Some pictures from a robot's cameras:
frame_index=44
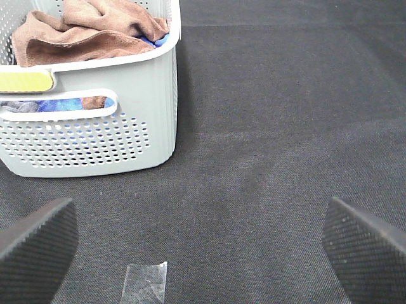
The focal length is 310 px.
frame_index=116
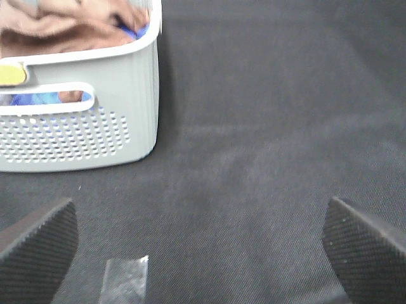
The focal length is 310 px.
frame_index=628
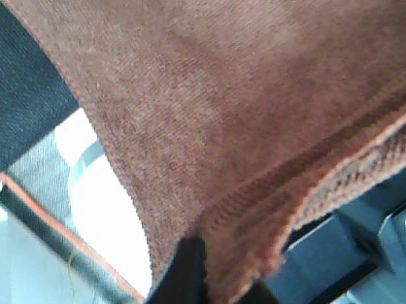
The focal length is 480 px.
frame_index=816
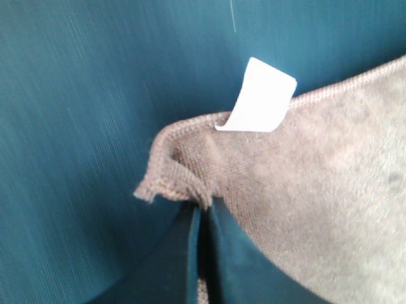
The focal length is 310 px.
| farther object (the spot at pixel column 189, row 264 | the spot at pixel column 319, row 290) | The spot at pixel column 319, row 290 |
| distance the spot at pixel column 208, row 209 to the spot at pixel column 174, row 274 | 1.5 inches |
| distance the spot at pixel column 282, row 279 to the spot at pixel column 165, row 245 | 1.2 inches |
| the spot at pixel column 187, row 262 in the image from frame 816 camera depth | 3.0 inches |
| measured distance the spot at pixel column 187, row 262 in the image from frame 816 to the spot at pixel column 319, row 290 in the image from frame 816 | 5.0 inches |
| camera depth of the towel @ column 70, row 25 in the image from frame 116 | 17.3 inches |
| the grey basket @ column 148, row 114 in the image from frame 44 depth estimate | 13.9 inches |
